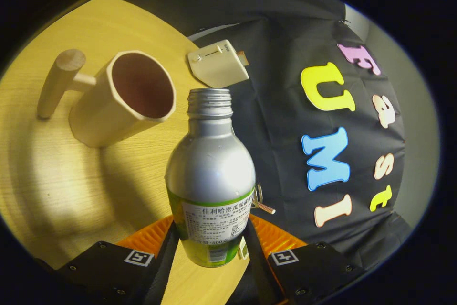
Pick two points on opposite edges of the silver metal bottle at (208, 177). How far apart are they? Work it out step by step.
Actual size ~ 5.7 cm
Edges: (166, 187), (253, 167)
Apparent size = sqrt((253 - 166)**2 + (187 - 167)**2) = 89 px
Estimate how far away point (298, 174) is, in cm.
70.5
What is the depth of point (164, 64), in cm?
37.6
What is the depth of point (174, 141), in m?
0.32
